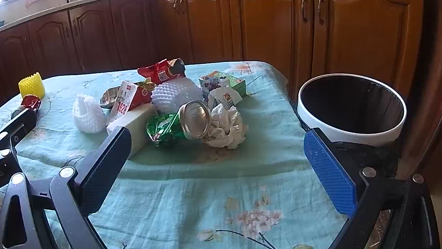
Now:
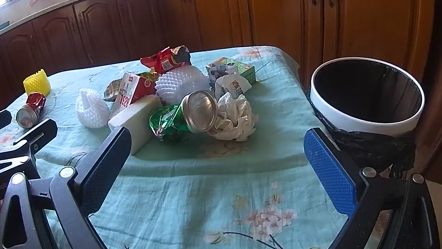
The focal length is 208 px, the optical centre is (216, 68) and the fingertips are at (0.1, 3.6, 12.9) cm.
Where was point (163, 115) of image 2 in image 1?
[159, 123]
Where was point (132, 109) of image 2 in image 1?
[129, 116]
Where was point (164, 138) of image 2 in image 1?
[160, 144]
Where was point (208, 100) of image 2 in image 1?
[202, 110]
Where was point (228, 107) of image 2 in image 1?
[221, 117]
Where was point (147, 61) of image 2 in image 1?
[144, 72]
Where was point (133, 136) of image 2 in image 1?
[132, 138]
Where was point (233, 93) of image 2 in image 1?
[225, 104]
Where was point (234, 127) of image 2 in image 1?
[226, 135]
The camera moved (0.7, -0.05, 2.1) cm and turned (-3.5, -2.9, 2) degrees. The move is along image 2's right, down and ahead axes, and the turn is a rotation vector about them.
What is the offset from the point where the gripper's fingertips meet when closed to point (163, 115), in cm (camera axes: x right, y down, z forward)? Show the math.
Same point in image 1: (159, 123)
Lens distortion: small
Without the rotation = (159, 123) rotated by (3.5, 2.9, -2) degrees = (173, 111)
Shift in x = 173 - 163 = 10 px
Pixels from centre = 173 - 216 = -43 px
Depth = (focal length * move right - pixels from centre * move ahead) / shift = (208 * 0.7 - (-43) * 2.1) / 10 = (145.6 - (-90.3)) / 10 = 235.9 / 10 = 23.6 cm
Right of the camera ~ -6.3 cm
Down from the camera ~ 5.6 cm
Offset = (right, down, depth) - fingertips = (-6.3, 5.6, 23.6) - (0.1, 3.6, 12.9) = (-6.4, 2.0, 10.7) cm
Is that point where the fingertips would close? no
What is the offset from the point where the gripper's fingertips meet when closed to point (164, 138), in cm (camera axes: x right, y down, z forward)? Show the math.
Same point in image 1: (160, 144)
Lens distortion: too large to triangulate
Depth ~ 24.2 cm
Right of the camera ~ -6.4 cm
Down from the camera ~ 8.8 cm
Offset = (right, down, depth) - fingertips = (-6.4, 8.8, 24.2) - (0.1, 3.6, 12.9) = (-6.5, 5.2, 11.3) cm
Is that point where the fingertips would close? no
